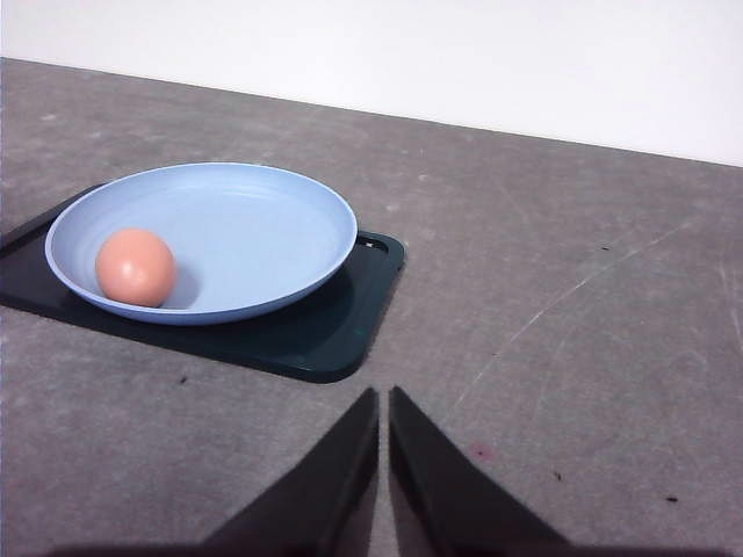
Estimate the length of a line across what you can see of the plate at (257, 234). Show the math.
Actual size ≈ 18.8 cm
Edge pixels: (45, 243), (353, 243)
Size in pixels = 353 - 45 = 308 px
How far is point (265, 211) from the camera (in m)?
0.418
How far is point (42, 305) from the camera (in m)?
0.308
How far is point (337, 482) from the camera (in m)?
0.080
